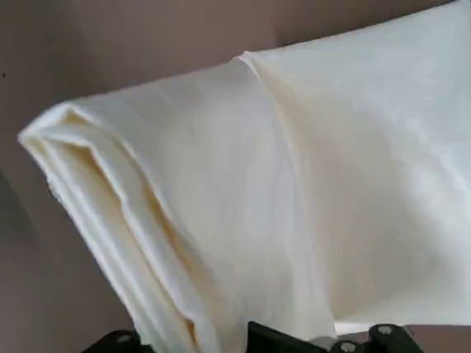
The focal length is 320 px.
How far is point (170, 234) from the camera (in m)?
0.108
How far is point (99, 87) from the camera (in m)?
0.284
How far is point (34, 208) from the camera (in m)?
0.335
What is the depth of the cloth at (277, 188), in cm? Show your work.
True size ≈ 21.8 cm
Edge pixels: (240, 55), (318, 337)
Size in pixels = √((318 − 240)² + (337 − 55)²) = 293 px
Distance from the camera = focal length × true size ÷ size in pixels = 320 × 21.8 ÷ 293 = 23.8 cm
